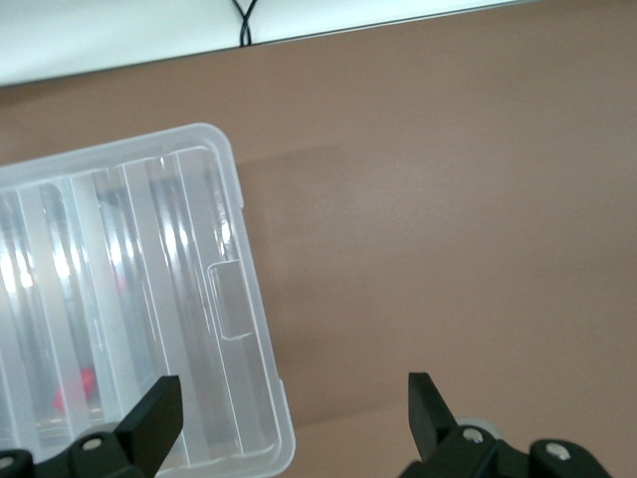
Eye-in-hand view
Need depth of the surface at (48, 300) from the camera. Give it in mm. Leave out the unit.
460
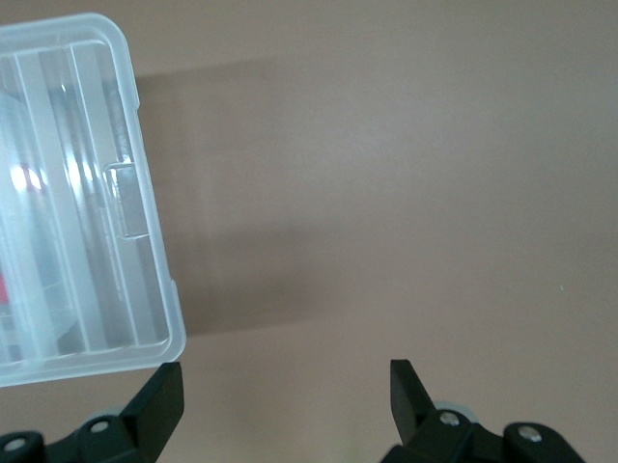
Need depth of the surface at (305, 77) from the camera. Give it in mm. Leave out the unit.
561
